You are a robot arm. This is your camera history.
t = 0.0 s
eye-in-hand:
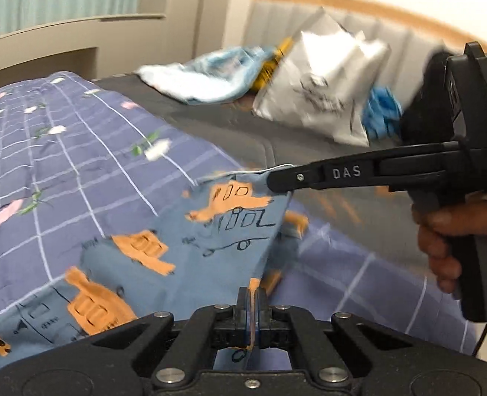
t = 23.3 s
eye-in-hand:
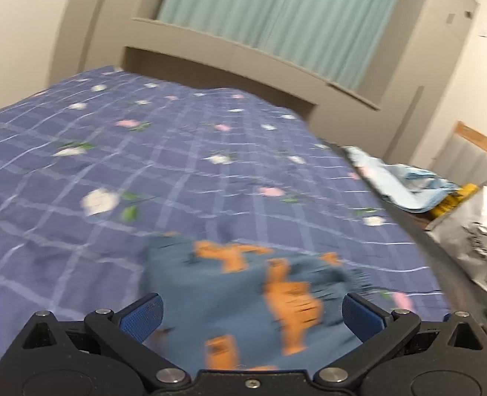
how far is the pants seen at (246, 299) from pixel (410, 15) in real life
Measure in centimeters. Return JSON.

{"estimate_cm": 242.5}

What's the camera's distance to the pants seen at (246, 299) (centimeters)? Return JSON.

{"estimate_cm": 19.6}

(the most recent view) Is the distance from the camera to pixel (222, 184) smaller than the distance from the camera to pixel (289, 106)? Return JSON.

{"estimate": true}

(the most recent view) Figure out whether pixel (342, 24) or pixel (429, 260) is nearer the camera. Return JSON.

{"estimate": "pixel (429, 260)"}

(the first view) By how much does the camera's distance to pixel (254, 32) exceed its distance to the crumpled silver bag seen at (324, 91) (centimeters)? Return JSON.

{"estimate_cm": 80.1}

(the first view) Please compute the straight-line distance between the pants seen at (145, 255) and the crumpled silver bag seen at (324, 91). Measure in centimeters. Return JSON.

{"estimate_cm": 57.1}

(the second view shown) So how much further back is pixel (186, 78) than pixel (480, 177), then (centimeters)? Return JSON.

{"estimate_cm": 58.6}

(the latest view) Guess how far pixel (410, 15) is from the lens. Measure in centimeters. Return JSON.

{"estimate_cm": 153.6}

